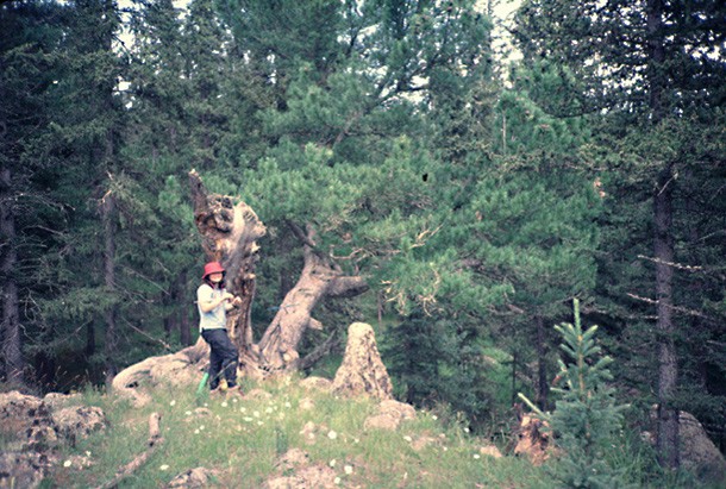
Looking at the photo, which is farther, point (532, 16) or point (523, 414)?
point (532, 16)

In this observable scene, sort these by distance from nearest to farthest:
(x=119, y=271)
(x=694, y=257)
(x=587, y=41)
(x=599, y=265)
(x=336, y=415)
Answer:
(x=336, y=415) < (x=587, y=41) < (x=694, y=257) < (x=599, y=265) < (x=119, y=271)

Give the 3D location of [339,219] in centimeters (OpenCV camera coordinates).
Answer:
(-53, -57, 1231)

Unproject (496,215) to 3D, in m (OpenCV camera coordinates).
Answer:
(3.20, -0.68, 12.98)

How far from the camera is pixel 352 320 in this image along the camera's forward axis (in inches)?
821

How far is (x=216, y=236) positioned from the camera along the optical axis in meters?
10.7

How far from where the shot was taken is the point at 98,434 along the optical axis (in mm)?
7293

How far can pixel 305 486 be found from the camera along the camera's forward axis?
241 inches

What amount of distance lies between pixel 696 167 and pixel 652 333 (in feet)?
10.9

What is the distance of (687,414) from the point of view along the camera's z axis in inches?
653

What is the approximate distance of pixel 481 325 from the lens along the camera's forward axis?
2022cm

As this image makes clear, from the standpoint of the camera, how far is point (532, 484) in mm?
6410

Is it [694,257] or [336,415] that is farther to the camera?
[694,257]

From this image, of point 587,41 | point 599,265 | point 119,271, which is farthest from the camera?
point 119,271

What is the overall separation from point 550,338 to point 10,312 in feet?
54.3

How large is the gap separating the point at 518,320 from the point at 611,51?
831 centimetres

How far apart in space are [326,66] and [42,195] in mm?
9081

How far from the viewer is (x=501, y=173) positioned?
12031mm

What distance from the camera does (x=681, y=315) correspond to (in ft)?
38.6

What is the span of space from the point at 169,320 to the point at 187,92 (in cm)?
1277

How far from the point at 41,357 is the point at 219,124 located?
10.5 m

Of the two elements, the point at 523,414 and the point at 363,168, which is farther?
the point at 363,168

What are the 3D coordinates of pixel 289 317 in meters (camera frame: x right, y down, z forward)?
(-1.95, 1.93, 14.48)
